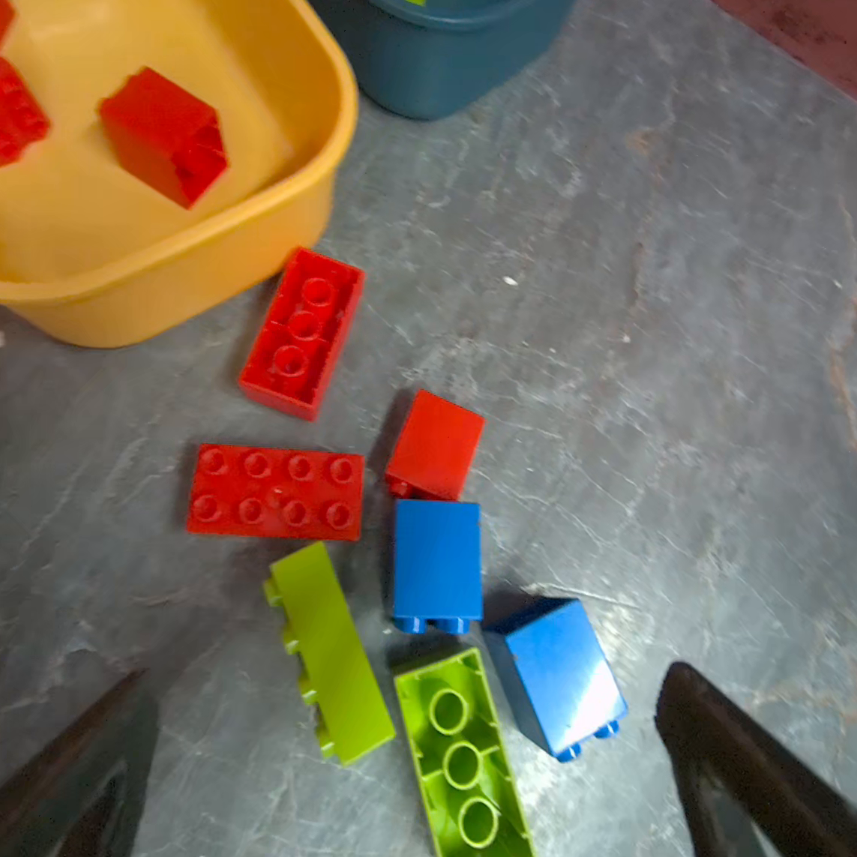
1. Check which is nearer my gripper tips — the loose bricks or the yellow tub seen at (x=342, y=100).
loose bricks
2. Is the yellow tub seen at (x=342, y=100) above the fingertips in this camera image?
yes
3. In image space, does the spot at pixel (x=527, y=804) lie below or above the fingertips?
below
